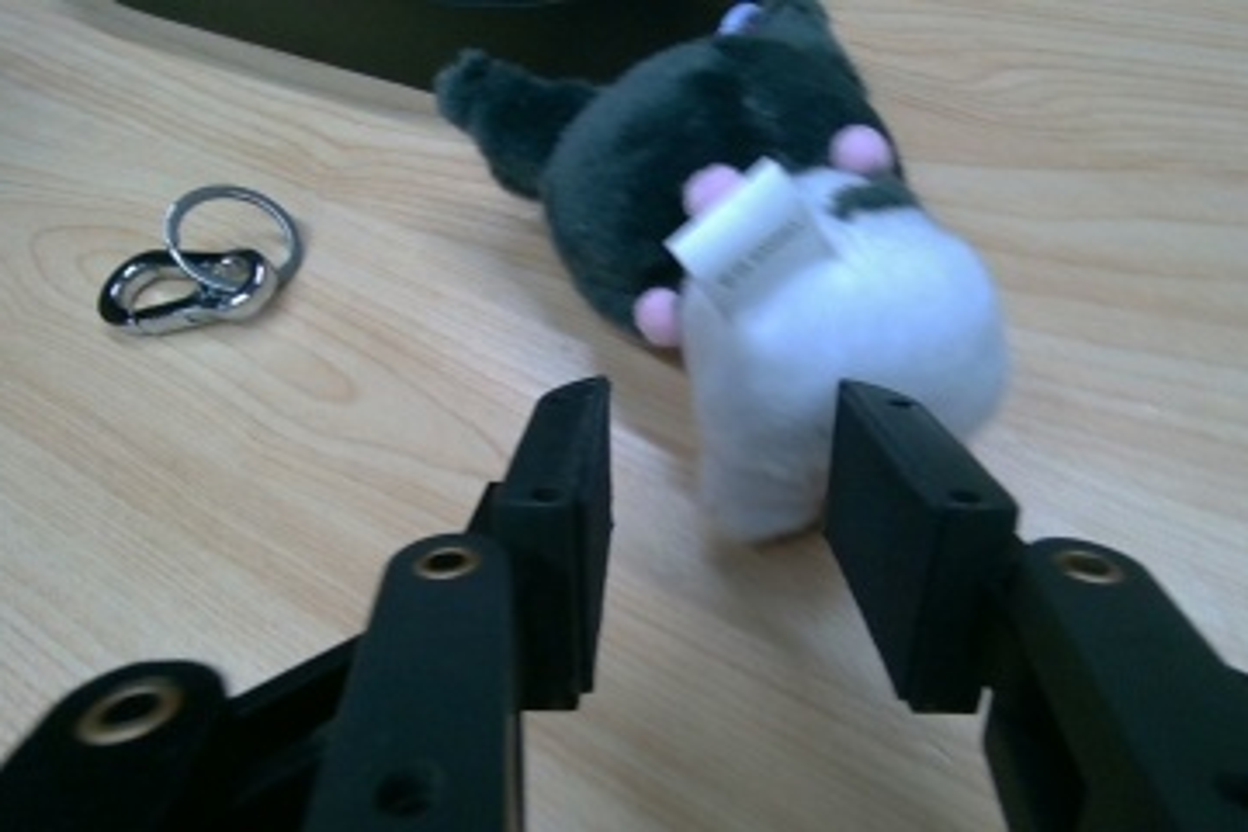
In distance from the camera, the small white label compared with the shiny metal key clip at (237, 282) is closer.
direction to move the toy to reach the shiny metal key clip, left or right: left
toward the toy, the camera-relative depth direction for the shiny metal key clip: closer
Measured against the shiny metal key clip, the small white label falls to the right in the image.
